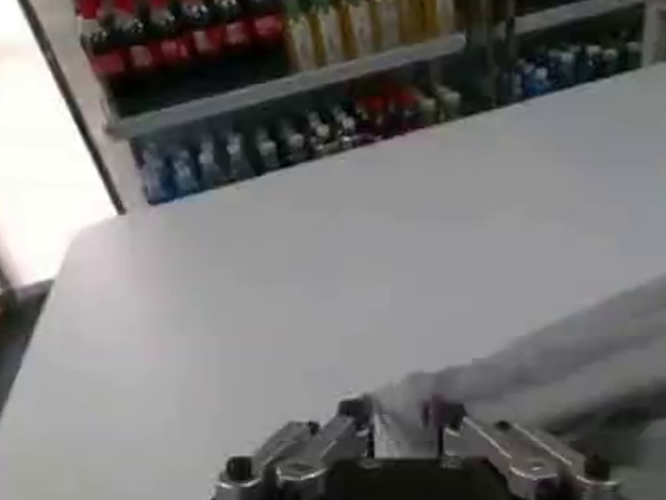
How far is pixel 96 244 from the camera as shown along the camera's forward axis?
573 millimetres

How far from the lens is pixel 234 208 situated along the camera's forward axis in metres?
0.577

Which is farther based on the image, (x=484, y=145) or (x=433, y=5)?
(x=433, y=5)

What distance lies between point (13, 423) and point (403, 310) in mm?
266

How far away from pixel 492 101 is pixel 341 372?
47.31 inches

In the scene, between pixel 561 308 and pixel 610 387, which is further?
pixel 561 308

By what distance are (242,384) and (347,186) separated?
0.902 ft

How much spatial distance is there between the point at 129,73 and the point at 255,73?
0.916 ft

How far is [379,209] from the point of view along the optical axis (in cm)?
50.7

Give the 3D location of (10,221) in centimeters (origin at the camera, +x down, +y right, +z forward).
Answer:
(-9.7, -111.3, 195.5)

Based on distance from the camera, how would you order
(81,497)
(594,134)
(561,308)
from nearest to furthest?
1. (81,497)
2. (561,308)
3. (594,134)

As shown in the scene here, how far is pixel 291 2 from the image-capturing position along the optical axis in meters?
1.268

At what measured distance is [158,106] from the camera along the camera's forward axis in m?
1.279

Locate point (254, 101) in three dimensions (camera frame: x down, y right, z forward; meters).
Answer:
(-0.349, -0.183, 1.313)

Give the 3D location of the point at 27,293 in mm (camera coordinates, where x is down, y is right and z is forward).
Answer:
(165, -1132, 2079)

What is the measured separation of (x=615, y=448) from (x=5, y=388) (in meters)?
1.864

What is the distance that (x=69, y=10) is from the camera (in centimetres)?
129.7

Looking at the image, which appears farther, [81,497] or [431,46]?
[431,46]

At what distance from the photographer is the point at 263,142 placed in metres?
1.460

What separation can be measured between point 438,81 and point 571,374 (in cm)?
141.8

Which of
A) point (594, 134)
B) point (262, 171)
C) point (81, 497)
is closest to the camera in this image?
point (81, 497)

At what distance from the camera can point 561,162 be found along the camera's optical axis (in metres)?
0.512

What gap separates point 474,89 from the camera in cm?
141.8
